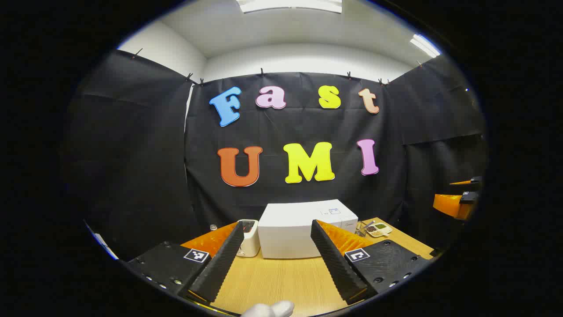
Which is farther from the spot the photo was taken from, the surface at <235, 148> or the white toaster at <248, 237>? Return JSON. Answer: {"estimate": "surface at <235, 148>"}
Which is farther from the spot the photo was taken from, the white microwave oven at <303, 229> or the divided dish at <379, 229>? Return JSON. Answer: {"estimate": "divided dish"}
Which is farther from the spot the photo was taken from, the surface at <238, 75> or the surface at <182, 108>? Return JSON. Answer: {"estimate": "surface at <238, 75>"}
How far away from the viewer does the surface at <258, 58> sit? Give it in m. Return JSON. Answer: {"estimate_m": 0.956}
Looking at this photo, what's the depth of the surface at <208, 140>? Give it in m. Return JSON. Answer: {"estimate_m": 0.872}
How far away from the viewer does the surface at <197, 116> sit? Give it in m. Return JSON. Answer: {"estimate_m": 0.857}
